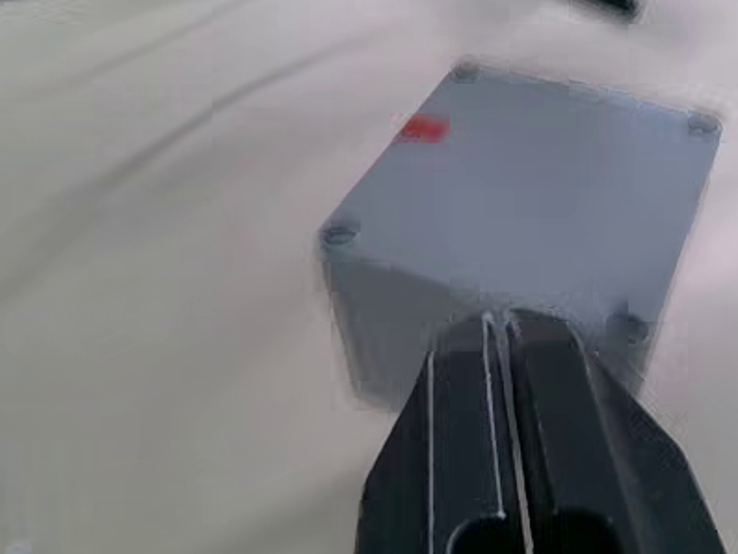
**Question:** Compute the norm of the vector from the box at (523, 218) to the spot at pixel (644, 190).
**Answer:** 24 mm or so.

**Question:** What is the depth value of the box at (523, 218)?
**Answer:** Approximately 133 mm.

**Question:** Say the depth of the spot at pixel (644, 190).
**Answer:** Looks like 134 mm.

**Question:** How far from the spot at pixel (112, 110) is the spot at pixel (8, 489)?
**Answer:** My estimate is 144 mm.

**Question:** Which one's nearer, the spot at pixel (566, 382) or the spot at pixel (393, 209)?
**Answer:** I'd say the spot at pixel (566, 382).

